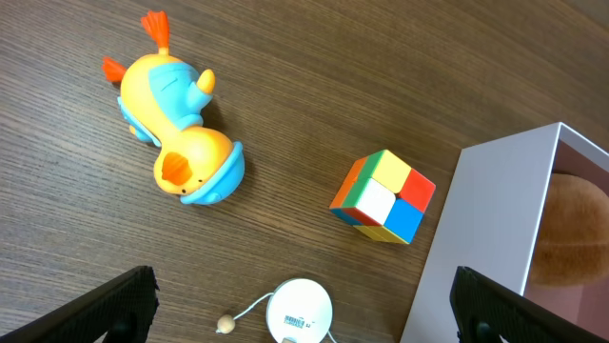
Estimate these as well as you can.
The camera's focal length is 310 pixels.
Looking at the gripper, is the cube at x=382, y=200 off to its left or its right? right
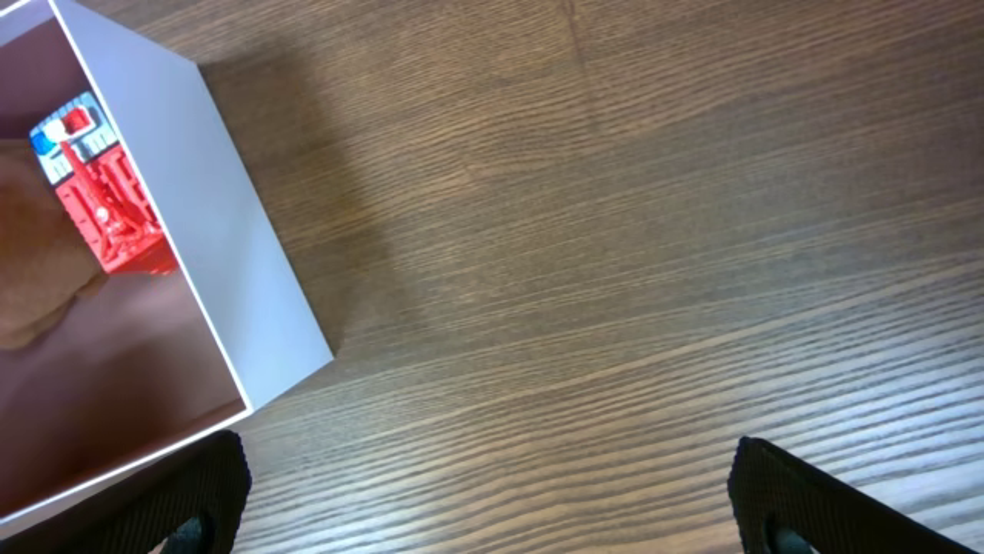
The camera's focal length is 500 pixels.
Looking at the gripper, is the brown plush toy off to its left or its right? left
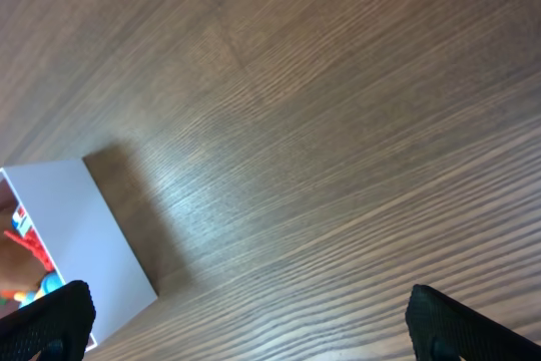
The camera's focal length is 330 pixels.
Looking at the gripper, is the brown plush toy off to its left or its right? left
